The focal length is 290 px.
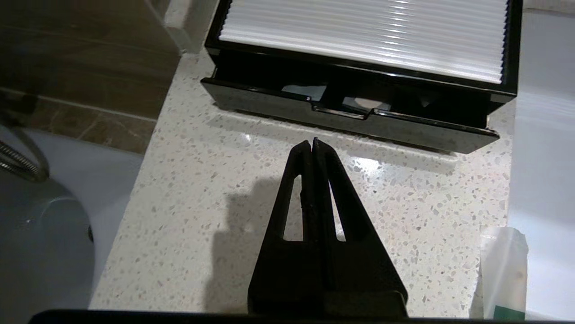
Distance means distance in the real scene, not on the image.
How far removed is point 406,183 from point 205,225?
6.83 inches

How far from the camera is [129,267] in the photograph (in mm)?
246

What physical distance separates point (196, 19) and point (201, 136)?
107 mm

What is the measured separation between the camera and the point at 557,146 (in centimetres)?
35.7

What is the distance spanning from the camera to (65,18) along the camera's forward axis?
276mm

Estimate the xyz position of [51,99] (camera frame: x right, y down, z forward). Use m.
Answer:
(-0.497, -0.139, 0.609)

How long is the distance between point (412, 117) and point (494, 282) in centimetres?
13.9

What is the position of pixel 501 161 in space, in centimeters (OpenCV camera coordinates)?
(18.0, -0.3, 24.3)

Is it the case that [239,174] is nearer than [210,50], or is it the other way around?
[210,50]

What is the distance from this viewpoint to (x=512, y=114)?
0.254m

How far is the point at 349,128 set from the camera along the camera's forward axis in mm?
238

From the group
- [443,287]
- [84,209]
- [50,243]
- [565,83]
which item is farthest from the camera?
[50,243]

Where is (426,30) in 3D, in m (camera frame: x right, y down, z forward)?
(0.097, -0.093, 0.201)

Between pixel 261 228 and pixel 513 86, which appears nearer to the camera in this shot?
pixel 513 86

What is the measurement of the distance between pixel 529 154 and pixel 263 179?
337 mm

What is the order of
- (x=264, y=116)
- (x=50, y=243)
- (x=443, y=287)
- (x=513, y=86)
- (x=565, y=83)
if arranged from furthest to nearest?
1. (x=50, y=243)
2. (x=565, y=83)
3. (x=264, y=116)
4. (x=443, y=287)
5. (x=513, y=86)

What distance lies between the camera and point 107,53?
328 millimetres

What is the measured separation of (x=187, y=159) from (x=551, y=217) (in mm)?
388

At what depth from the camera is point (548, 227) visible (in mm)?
310

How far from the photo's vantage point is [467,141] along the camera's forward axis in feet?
0.684

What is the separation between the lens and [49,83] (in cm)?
50.9

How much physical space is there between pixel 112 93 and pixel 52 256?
0.745 m

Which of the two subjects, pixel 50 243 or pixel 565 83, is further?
pixel 50 243
